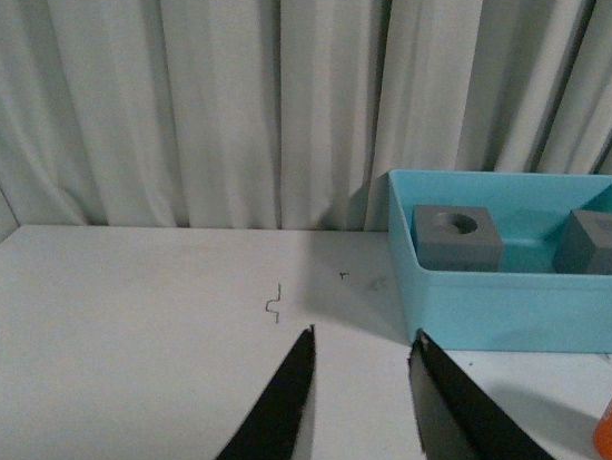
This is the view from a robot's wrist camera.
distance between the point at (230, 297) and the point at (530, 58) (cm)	45
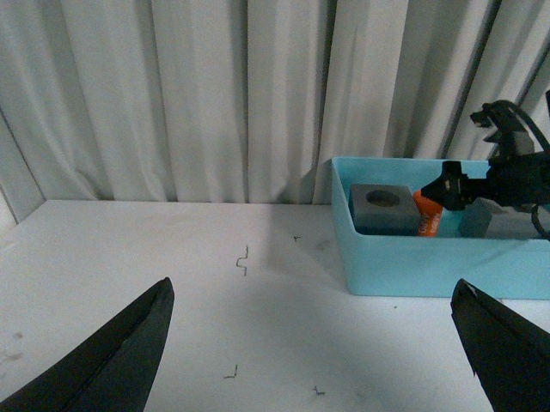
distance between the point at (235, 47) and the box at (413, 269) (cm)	40
